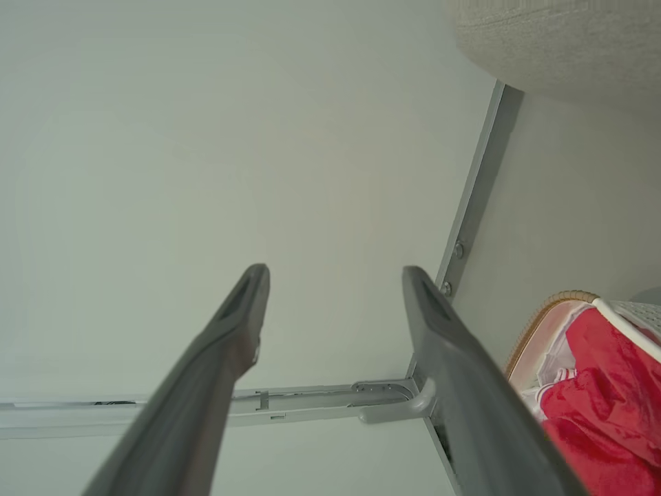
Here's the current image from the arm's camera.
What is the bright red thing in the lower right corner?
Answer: It is a crumpled piece of red fabric.
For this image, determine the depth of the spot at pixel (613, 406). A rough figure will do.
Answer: ~31 cm
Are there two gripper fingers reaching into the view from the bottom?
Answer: Yes, there are two.
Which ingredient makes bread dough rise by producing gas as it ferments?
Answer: Yeast
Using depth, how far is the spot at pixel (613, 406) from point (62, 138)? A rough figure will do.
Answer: ~81 cm
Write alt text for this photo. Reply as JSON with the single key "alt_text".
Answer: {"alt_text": "Two grey gripper fingers in front of a pale wall with metal strips, with an open container of fabric at the lower right."}
